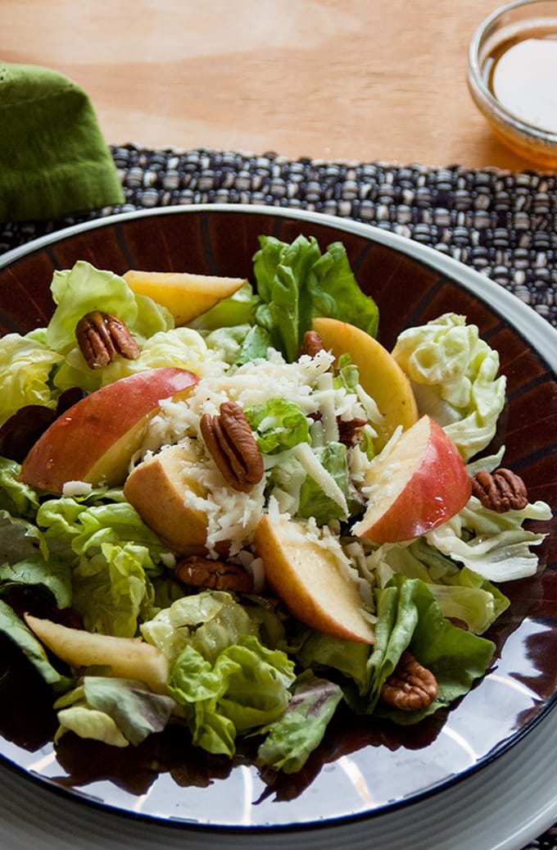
Q1. How long is the toasted pecan near (233,446) physically? Measure in inches. Roughly is fine. Use a full sentence.
A1. The actual length of the toasted pecan near (233,446) is close to 1 in.

Q2. Next, the distance between the pale green lettuce near (454,379) and the apple slice near (102,430). Measure in inches. Roughly is fine. Use a full sentence.
A2. The straight-line distance between the pale green lettuce near (454,379) and the apple slice near (102,430) is 5 in.

Q3. Determine the physical width of the green lettuce leaf near (392,639). Measure in inches. Roughly is fine. Use a full sentence.
A3. The green lettuce leaf near (392,639) measures 2 in across.

Q4. Taking depth into account, what's the distance between the green lettuce leaf near (392,639) and the toasted pecan near (233,446)? Measure in inches. Roughly is fine. Reply in plain English.
A4. Straight-line distance, the green lettuce leaf near (392,639) to the toasted pecan near (233,446): 3 in.

Q5. For a 2 in opening, is the pale green lettuce near (454,379) narrow enough? Reply YES or NO.
A5. YES

